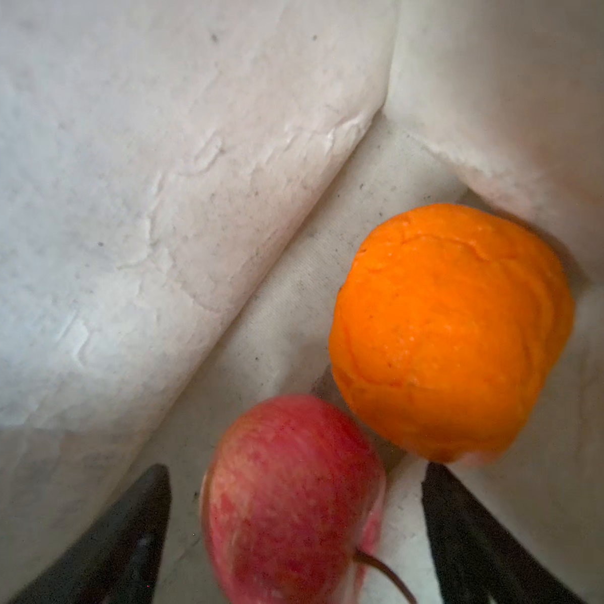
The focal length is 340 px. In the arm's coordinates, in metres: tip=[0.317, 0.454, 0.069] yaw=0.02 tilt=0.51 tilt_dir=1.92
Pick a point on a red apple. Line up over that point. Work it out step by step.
Red apple: pixel (293, 502)
Where the gripper would land: (292, 484)
Error right in the image ≈ 0.002 m
Error up in the image ≈ 0.001 m
Image right, in the arm's axes = (cos(yaw), sin(yaw)) = (cos(0.02), sin(0.02)) = (1.000, 0.020)
Image up, in the arm's axes = (-sin(yaw), cos(yaw)) = (-0.020, 1.000)
Move = error right * image right + error up * image up = 0.002 * (1.000, 0.020) + 0.001 * (-0.020, 1.000) = (0.002, 0.001) m
Goal = tip + move = (0.317, 0.454) + (0.002, 0.001) = (0.319, 0.455) m
Length of the move = sqrt(0.002^2 + 0.001^2) = 0.002 m
Lined up before the move (within 0.02 m)? 0.002 < 0.02, so yes
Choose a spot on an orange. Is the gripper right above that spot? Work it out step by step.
Orange: pixel (450, 329)
Where the gripper would land: (292, 484)
Error right in the image ≈ 0.040 m
Error up in the image ≈ 0.041 m
Image right, in the arm's axes = (cos(yaw), sin(yaw)) = (cos(0.02), sin(0.02)) = (1.000, 0.020)
Image up, in the arm's axes = (-sin(yaw), cos(yaw)) = (-0.020, 1.000)
Move = error right * image right + error up * image up = 0.040 * (1.000, 0.020) + 0.041 * (-0.020, 1.000) = (0.039, 0.042) m
Goal = tip + move = (0.317, 0.454) + (0.039, 0.042) = (0.356, 0.496) m
Length of the move = sqrt(0.039^2 + 0.042^2) = 0.057 m
Lined up (within 0.02 m)? 0.057 >= 0.02, so no
